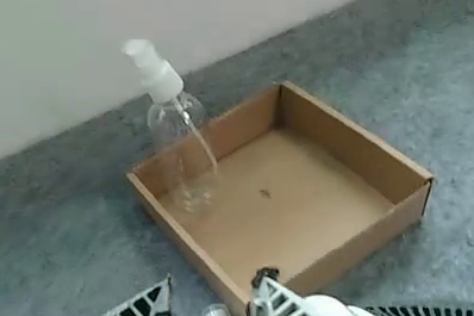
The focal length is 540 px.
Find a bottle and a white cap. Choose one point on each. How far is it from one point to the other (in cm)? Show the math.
Bottle: pixel (176, 112), depth ~ 36.1 cm
White cap: pixel (161, 80), depth ~ 33.7 cm
Offset in the image plane ~ 1.8 cm
Depth offset = 36.1 - 33.7 = 2.4 cm
Total distance = sqrt(offset in the image plane**2 + depth offset**2) = sqrt(1.8**2 + 2.4**2) = 3.0 cm
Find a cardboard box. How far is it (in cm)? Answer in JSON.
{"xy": [315, 192], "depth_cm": 41.2}
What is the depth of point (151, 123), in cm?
37.0
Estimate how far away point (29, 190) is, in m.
0.476
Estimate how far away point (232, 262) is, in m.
0.385
